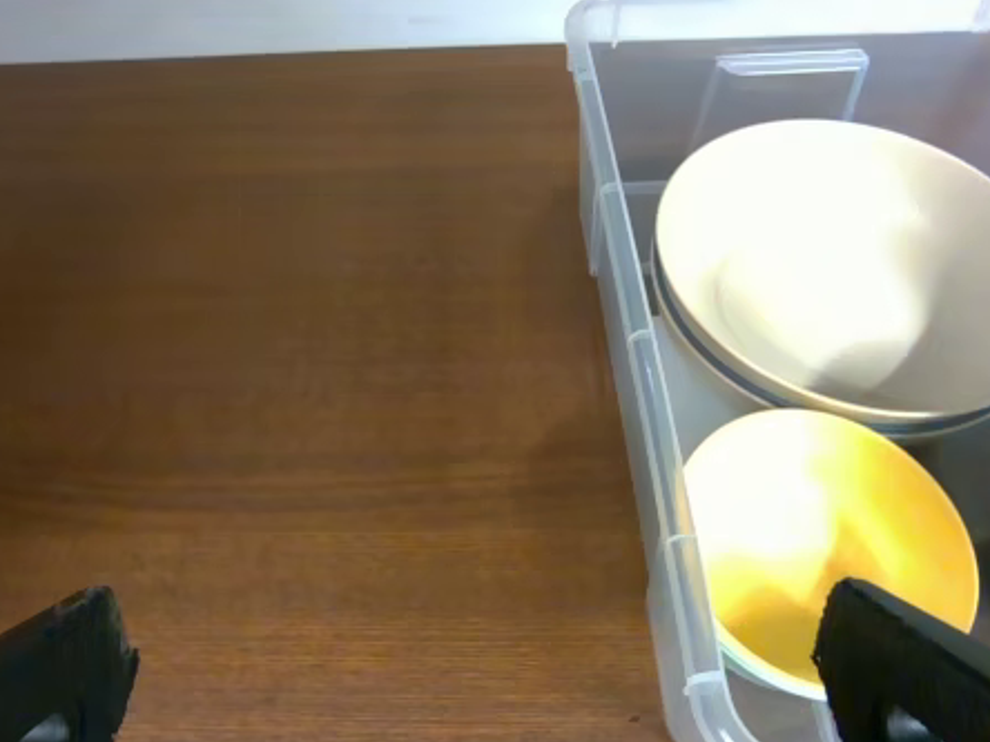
For alignment with the yellow bowl seen at <819, 506>, what lateral step should the arm take?
Answer:
right 162 mm
Horizontal alignment with the white bowl seen at <864, 279> requires moving which way, left or right?
Answer:
right
How far ahead along the tool axis is the yellow bowl seen at <819, 506> from the TCP?
Answer:
210 mm
How much farther forward along the gripper's pointing direction is the white bowl seen at <864, 279> than the fingertips?
Answer:
338 mm
